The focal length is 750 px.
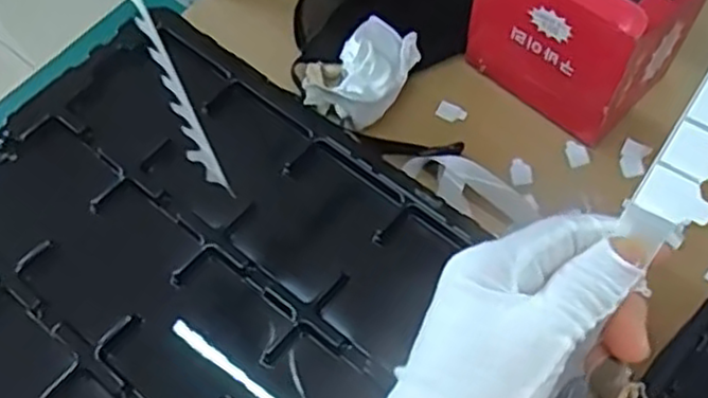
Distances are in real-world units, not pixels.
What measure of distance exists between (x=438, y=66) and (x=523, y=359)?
1.538ft

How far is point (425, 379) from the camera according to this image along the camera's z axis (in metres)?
0.287

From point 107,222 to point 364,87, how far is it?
0.830 feet

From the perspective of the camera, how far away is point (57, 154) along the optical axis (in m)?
0.531

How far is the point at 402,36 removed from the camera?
0.683 meters

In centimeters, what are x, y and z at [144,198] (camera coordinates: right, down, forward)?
(-14.3, 0.0, 51.5)

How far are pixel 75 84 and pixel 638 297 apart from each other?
16.42 inches

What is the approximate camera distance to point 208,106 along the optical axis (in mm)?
535

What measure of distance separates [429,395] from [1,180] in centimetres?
37.2

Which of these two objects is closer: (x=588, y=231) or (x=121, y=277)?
(x=588, y=231)

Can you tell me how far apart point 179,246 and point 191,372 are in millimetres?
91

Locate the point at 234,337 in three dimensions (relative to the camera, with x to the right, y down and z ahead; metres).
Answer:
(-0.086, 0.100, 0.541)

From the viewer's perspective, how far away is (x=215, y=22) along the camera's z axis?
79.3 centimetres

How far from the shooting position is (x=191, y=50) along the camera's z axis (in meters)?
0.541

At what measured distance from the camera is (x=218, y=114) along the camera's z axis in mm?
539

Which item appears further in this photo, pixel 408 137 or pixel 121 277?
pixel 408 137

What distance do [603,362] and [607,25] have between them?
1.095 feet

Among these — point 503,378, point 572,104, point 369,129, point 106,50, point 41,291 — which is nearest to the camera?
point 503,378

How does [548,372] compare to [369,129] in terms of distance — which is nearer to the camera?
[548,372]

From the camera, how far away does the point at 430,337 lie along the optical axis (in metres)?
0.294

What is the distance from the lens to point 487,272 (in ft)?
0.957

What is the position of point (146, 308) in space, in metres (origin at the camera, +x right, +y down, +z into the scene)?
(-0.141, 0.075, 0.511)

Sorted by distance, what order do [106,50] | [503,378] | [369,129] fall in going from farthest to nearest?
[369,129], [106,50], [503,378]
